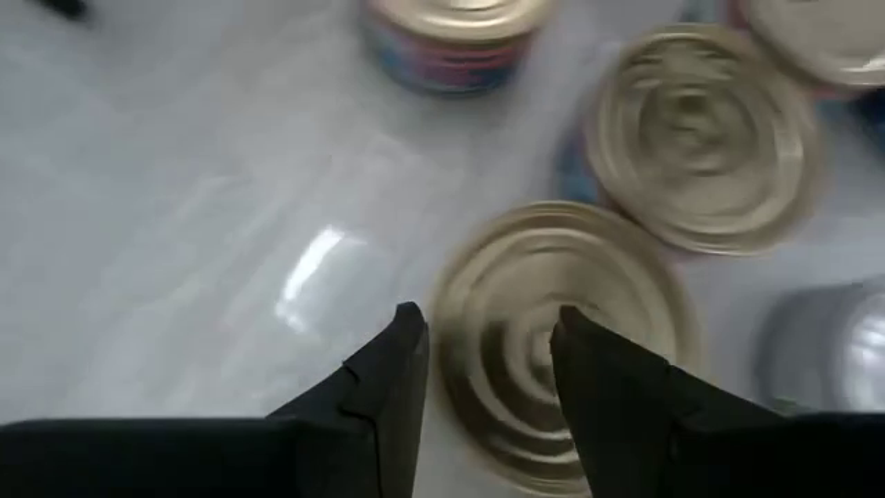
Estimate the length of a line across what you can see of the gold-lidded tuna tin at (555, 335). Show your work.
Physical size: about 8.4 cm
Opposite edges: (467, 437), (645, 233)
Size in pixels = sqrt((645 - 467)^2 + (437 - 233)^2) = 271 px
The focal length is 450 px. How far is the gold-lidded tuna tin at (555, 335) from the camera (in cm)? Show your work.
Distance from the camera = focal length * physical size / size in pixels = 450 * 8.4 / 271 = 13.9 cm
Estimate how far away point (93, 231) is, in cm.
16.7
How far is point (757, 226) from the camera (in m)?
0.157
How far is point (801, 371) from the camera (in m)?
0.165
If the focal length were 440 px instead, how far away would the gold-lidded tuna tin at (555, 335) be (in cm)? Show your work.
Distance from the camera = focal length * physical size / size in pixels = 440 * 8.4 / 271 = 13.6 cm
